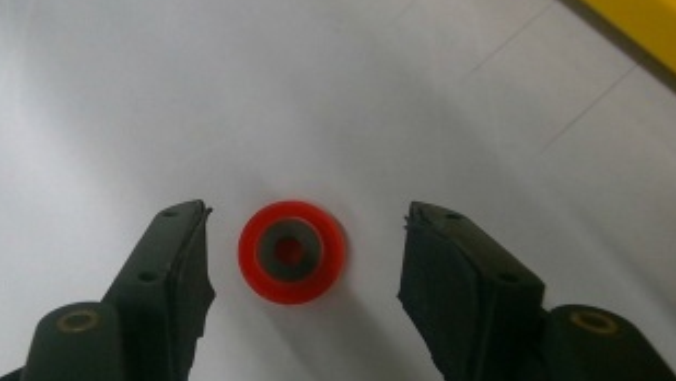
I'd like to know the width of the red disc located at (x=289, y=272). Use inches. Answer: Width-wise, the red disc located at (x=289, y=272) comes in at 1.1 inches.
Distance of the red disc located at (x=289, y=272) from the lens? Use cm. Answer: The distance from the camera to the red disc located at (x=289, y=272) is 13.1 centimetres.
